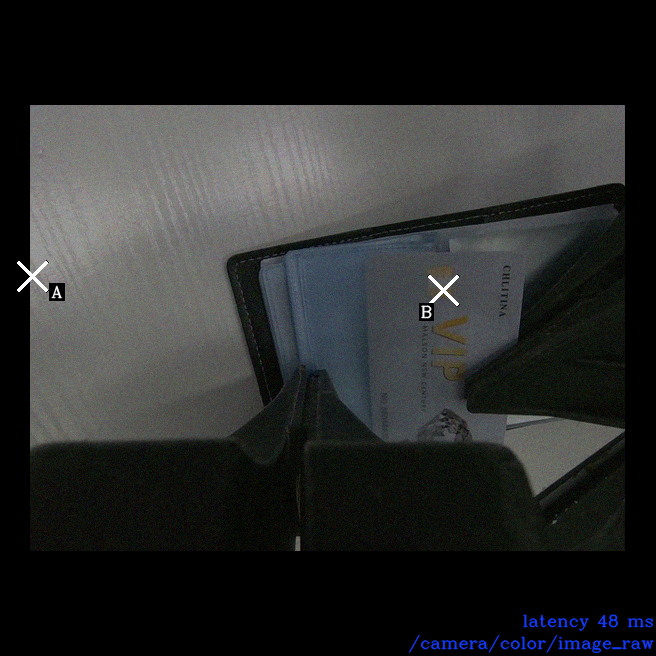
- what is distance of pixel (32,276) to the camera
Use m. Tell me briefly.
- The camera is 0.116 m from pixel (32,276).
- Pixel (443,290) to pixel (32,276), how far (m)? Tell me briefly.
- ~0.135 m
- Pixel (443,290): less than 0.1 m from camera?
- Nope
